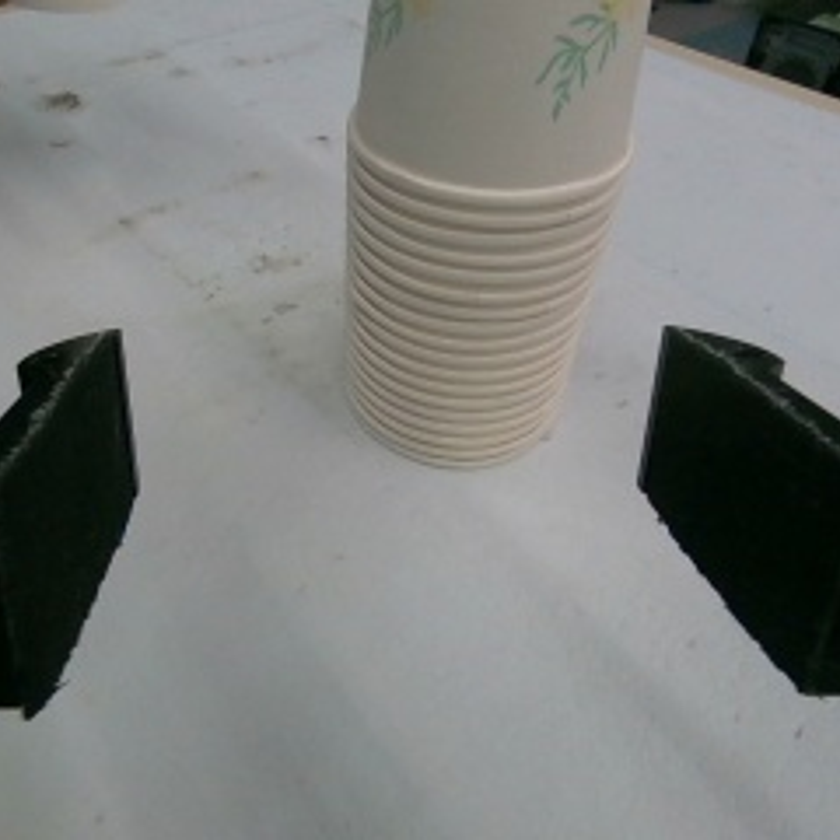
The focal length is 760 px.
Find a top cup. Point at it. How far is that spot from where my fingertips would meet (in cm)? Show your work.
Where the fingertips would meet: pixel (388, 463), depth ≈ 11.2 cm
Top cup: pixel (495, 78), depth ≈ 15.6 cm
Forward = object depth - fingertip depth = 15.6 - 11.2 = 4.4 cm
Right of the fingertips ≈ 2.6 cm
Down from the fingertips ≈ -7.7 cm
Total distance = sqrt(forward^2 + right^2 + down^2) = sqrt(4.4^2 + 2.6^2 + (-7.7)^2) = 9.2 cm
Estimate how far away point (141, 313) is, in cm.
29.3
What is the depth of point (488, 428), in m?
0.224
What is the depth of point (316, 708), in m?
0.183
